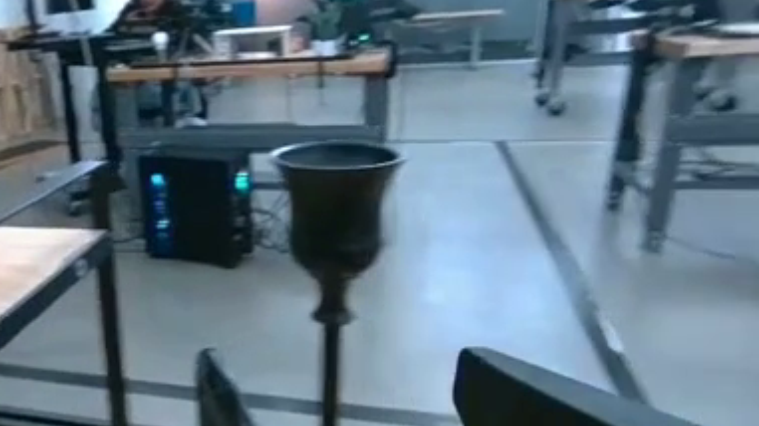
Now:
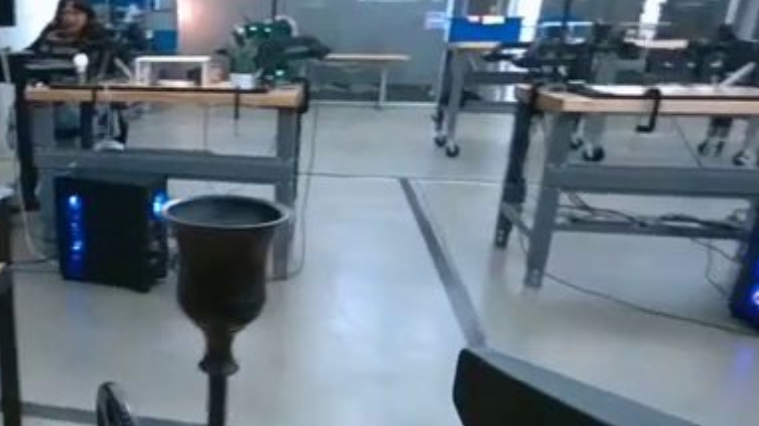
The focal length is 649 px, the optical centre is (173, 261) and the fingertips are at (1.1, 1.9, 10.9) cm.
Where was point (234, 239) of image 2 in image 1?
[348, 181]
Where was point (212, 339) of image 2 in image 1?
[325, 287]
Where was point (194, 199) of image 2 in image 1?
[303, 146]
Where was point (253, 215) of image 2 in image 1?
[368, 157]
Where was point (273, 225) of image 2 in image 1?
[391, 166]
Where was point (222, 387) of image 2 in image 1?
[336, 337]
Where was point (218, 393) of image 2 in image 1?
[332, 342]
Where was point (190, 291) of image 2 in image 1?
[301, 238]
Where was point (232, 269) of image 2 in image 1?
[345, 214]
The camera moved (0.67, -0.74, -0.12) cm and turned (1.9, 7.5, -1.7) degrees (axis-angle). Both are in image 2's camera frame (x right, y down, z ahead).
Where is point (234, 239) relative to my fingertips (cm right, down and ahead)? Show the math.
Match in image 1: (348, 181)
Lens distortion: small
Without the rotation = (348, 181) rotated by (-1.9, -7.5, 1.7) degrees = (261, 208)
Disparity in y = 208 - 239 = -31 px
Pixels from centre = 208 - 261 = -53 px
Depth = (focal length · move down - pixels from centre · move ahead) / disparity = (649 · (-0.74) - (-53) · (-0.12)) / (-31) = (-480.26 - 6.36) / (-31) = -486.62 / (-31) = 15.7 cm
Right of the camera = (x - centre x) · depth / focal length = (234 - 173) · 15.7 / 649 = 1.5 cm
Down from the camera = (y - centre y) · depth / focal length = (239 - 261) · 15.7 / 649 = -0.5 cm
From the fingertips = (right, down, depth) - fingertips = (1.5, -0.5, 15.7) - (1.1, 1.9, 10.9) = (0.4, -2.4, 4.8) cm
Between the fingers? no
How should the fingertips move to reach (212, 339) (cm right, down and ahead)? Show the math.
Match in image 1: (325, 287)
Lens distortion: small
Without the rotation = (325, 287) rotated by (-1.9, -7.5, 1.7) degrees = (237, 311)
Disparity in y = 311 - 339 = -28 px
Pixels from centre = 311 - 261 = 50 px
Depth = (focal length · move down - pixels from centre · move ahead) / disparity = (649 · (-0.74) - 50 · (-0.12)) / (-28) = (-480.26 - (-6)) / (-28) = -474.26 / (-28) = 16.9 cm
Right of the camera = (x - centre x) · depth / focal length = (212 - 173) · 16.9 / 649 = 1.0 cm
Down from the camera = (y - centre y) · depth / focal length = (339 - 261) · 16.9 / 649 = 2.0 cm
From the fingertips = (right, down, depth) - fingertips = (1.0, 2.0, 16.9) - (1.1, 1.9, 10.9) = (-0.1, 0.1, 6.0) cm
Between the fingers? no
